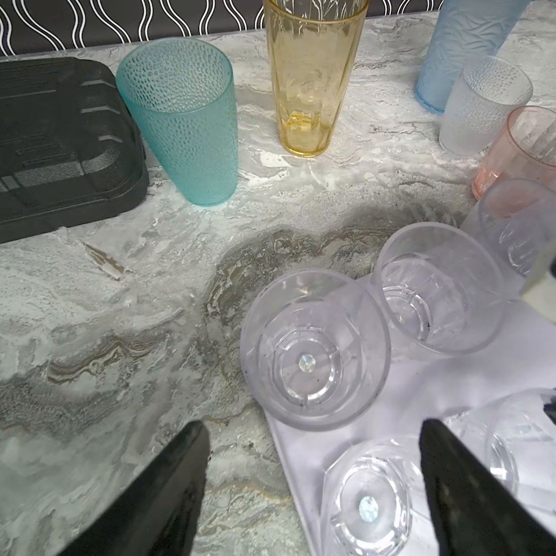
Prompt: Would cropping away the left half of the photo leave the teal tumbler in it? Answer in JSON.
Response: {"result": "no"}

Prompt: From the point of view of a person staring straight into this camera, is the black case at x=13, y=151 toward their right or left? Answer in JSON.
Response: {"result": "right"}

Prompt: Which side, right or left, should the arm veer to deliberately nudge the black case at x=13, y=151? Answer in JSON.
Response: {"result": "left"}

